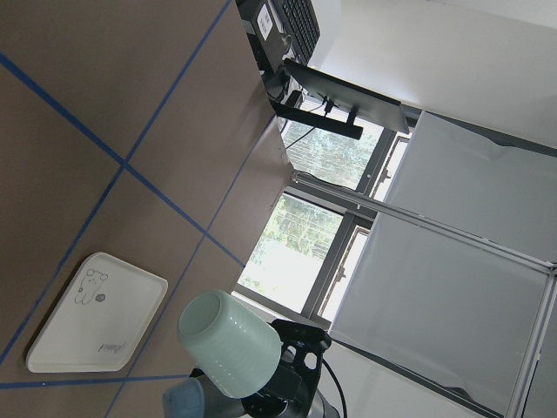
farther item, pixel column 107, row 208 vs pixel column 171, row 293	pixel column 171, row 293
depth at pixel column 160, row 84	70.5 cm
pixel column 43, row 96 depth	52.0 cm
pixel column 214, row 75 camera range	83.9 cm
